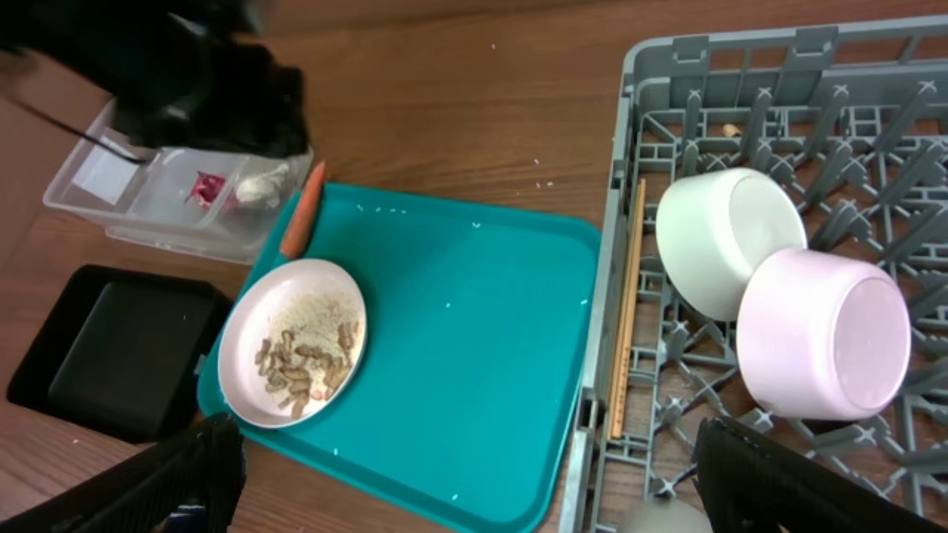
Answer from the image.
Determine whether the white bowl located at (729, 221) is narrower than 10 inches. Return a boolean.
true
Depth to the wooden chopstick located at (633, 256), please. Give it in inches.
17 inches
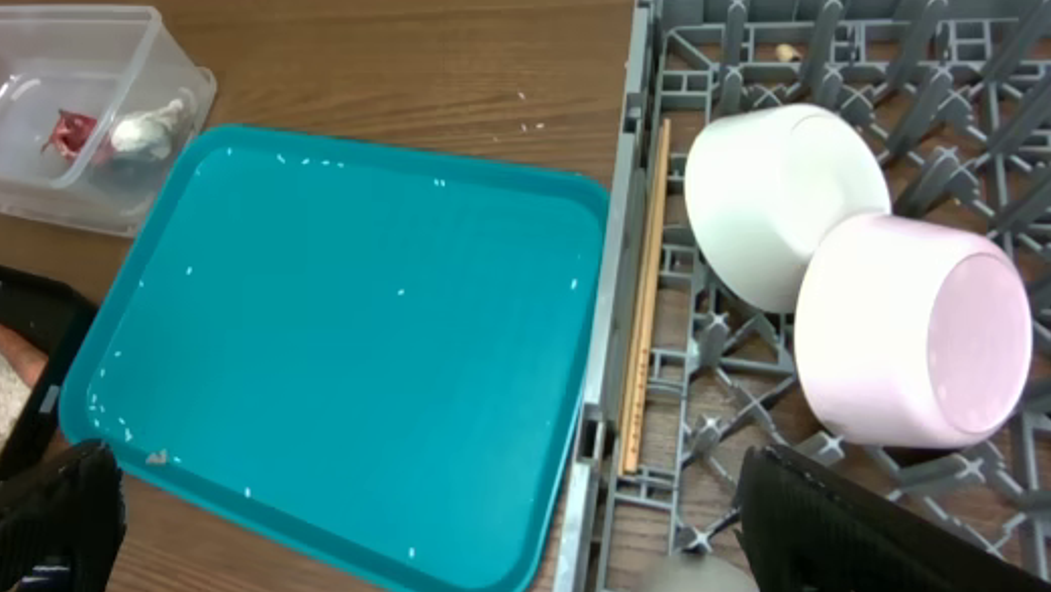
Depth to the carrot, please. Give it in inches.
23 inches
